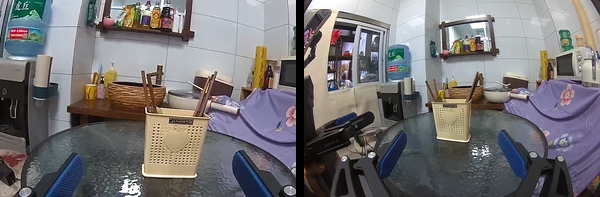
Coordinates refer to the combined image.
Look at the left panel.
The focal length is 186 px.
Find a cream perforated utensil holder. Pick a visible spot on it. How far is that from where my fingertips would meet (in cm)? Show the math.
Where the fingertips would meet: at (158, 147), depth ≈ 13.1 cm
Cream perforated utensil holder: at (176, 143), depth ≈ 39.9 cm
Forward = object depth - fingertip depth = 39.9 - 13.1 = 26.8 cm
Right of the fingertips ≈ 3.8 cm
Down from the fingertips ≈ 6.0 cm
Straight-line distance = √(forward² + right² + down²) = √(26.8² + 3.8² + 6.0²) = 27.7 cm
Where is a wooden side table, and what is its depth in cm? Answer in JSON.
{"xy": [102, 108], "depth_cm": 108.2}
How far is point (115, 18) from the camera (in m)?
1.399
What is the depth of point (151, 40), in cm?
144.1
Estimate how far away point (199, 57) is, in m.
1.485
